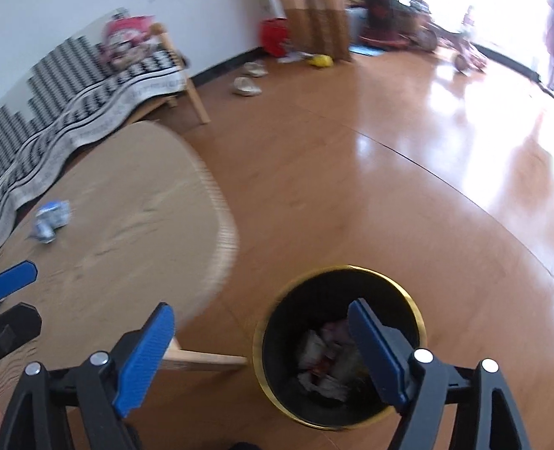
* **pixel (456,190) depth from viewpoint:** 0.73 m.
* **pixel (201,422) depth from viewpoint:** 0.48 m.
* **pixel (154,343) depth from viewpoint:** 0.08 m.
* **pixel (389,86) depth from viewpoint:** 1.23 m.
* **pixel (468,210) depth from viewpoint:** 0.67 m.
